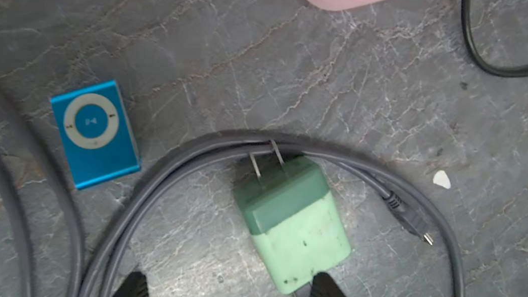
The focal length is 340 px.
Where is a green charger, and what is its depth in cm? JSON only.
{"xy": [285, 200], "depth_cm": 14.7}
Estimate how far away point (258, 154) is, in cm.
16.6
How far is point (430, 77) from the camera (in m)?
0.189
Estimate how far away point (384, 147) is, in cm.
18.5
